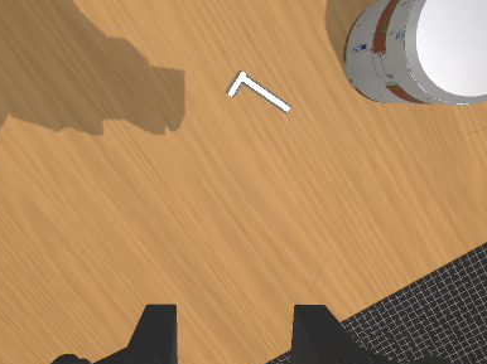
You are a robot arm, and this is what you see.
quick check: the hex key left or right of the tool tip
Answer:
right
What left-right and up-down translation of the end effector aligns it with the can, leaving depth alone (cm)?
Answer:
right: 10.9 centimeters / up: 8.6 centimeters
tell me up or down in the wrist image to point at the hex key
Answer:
up
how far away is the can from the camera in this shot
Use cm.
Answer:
about 22.5 centimeters
